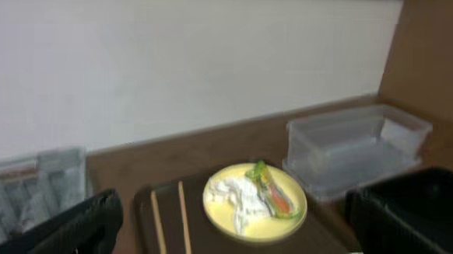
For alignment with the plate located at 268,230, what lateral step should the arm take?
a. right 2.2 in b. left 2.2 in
a
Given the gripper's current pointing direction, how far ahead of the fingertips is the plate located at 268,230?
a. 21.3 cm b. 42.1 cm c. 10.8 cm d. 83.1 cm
a
